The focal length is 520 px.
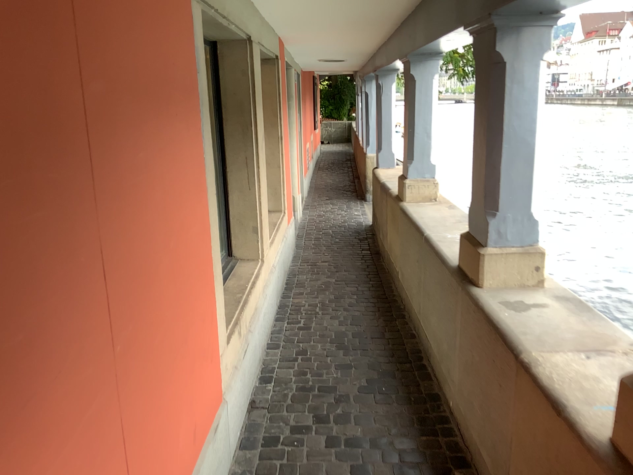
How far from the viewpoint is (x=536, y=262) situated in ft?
7.60

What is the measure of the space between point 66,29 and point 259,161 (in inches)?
101

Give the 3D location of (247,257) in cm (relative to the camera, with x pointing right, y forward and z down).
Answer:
(-40, 330, 12)

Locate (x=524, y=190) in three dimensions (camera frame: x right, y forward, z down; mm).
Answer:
(906, 2232, -201)

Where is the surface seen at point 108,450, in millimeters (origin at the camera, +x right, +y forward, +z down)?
(-438, 1135, 459)

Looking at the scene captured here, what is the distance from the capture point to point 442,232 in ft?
10.2

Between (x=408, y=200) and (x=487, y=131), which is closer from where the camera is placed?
(x=487, y=131)

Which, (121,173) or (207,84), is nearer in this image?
(121,173)

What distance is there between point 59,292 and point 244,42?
8.40 ft

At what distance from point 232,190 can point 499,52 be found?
1723mm

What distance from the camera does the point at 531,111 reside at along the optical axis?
7.04ft

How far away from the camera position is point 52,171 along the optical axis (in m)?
0.90

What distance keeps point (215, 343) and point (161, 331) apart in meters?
0.64

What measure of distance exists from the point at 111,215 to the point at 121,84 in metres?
0.31

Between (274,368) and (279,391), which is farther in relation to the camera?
(274,368)

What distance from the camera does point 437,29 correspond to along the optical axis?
2.88 meters

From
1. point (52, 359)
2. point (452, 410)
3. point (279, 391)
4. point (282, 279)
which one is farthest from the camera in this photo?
point (282, 279)

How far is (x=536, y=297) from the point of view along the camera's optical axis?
215 centimetres

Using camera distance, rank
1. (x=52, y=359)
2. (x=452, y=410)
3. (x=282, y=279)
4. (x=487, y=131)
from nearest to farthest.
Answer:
1. (x=52, y=359)
2. (x=487, y=131)
3. (x=452, y=410)
4. (x=282, y=279)

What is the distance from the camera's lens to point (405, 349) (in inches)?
128

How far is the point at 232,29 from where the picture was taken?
2939 millimetres

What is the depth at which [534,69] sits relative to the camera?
6.88ft

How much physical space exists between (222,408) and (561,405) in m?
1.30
